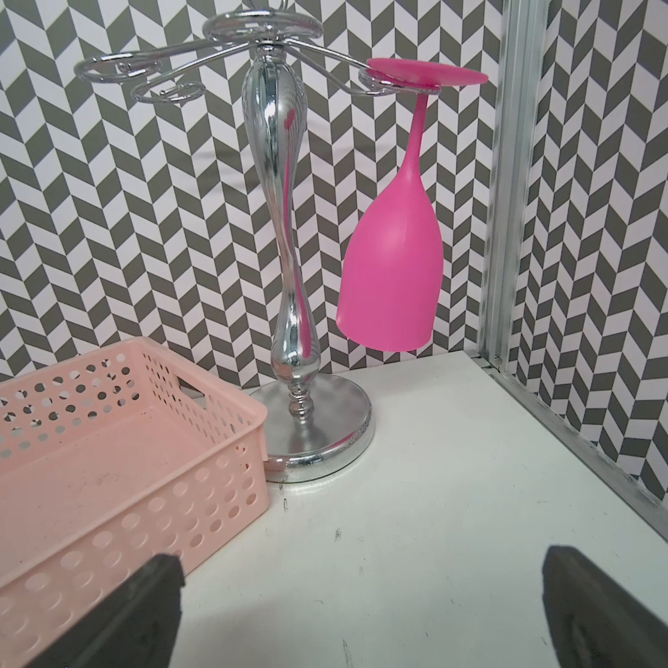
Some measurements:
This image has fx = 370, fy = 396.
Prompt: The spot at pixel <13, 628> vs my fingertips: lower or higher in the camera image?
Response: Lower

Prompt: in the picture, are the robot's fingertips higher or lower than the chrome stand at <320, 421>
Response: Lower

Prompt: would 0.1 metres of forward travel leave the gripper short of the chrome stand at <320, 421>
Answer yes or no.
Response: Yes

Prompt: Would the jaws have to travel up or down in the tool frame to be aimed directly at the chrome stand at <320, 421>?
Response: Down

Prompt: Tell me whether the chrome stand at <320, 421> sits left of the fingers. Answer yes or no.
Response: Yes

